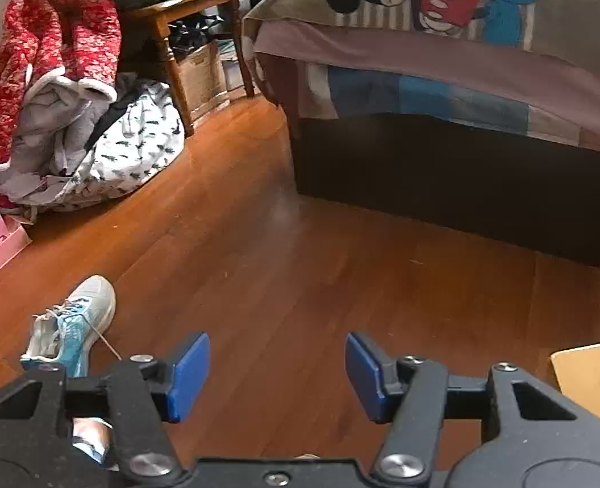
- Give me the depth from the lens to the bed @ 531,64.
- 56 cm
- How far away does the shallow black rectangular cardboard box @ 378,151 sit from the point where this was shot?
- There isn't a shallow black rectangular cardboard box in this view.
